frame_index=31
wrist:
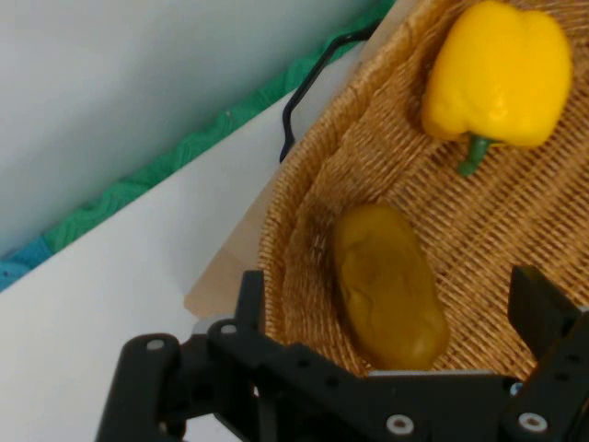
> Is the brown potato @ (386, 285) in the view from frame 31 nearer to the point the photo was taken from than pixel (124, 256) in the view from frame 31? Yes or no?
yes
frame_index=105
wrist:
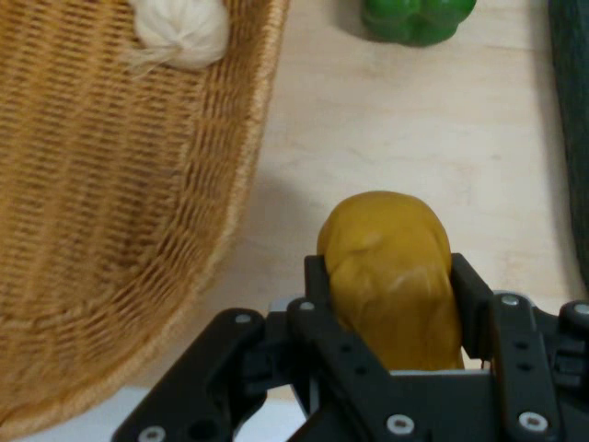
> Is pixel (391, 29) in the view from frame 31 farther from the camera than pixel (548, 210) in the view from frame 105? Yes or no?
yes
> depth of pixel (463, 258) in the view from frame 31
33.6 centimeters
